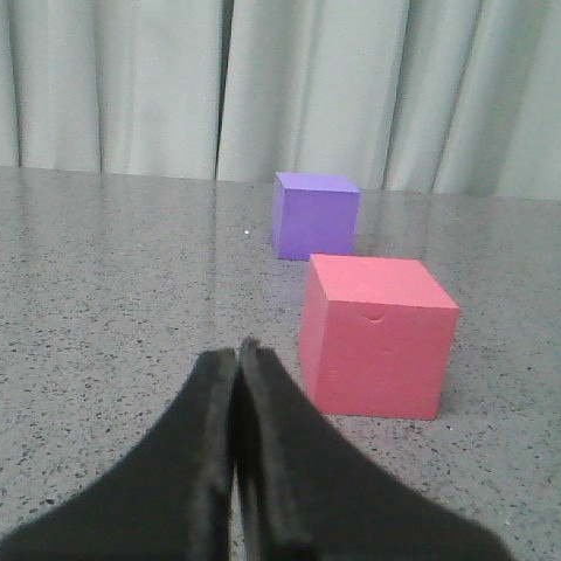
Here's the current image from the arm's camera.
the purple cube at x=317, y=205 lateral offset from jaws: right by 70 millimeters
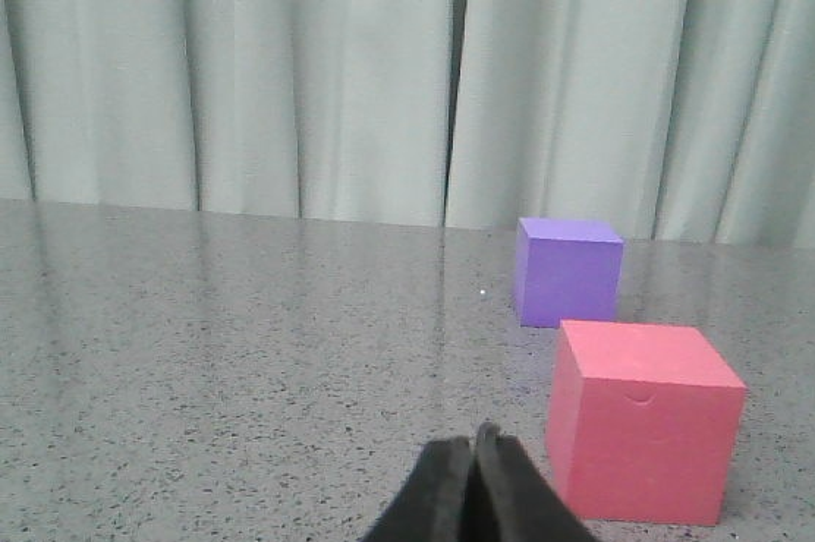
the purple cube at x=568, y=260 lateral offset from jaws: right by 67 millimeters
